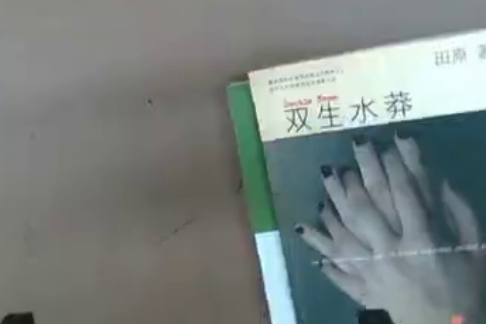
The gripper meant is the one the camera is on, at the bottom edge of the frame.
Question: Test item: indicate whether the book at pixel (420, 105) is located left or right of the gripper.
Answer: Right.

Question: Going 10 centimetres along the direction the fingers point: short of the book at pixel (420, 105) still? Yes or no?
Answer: Yes.

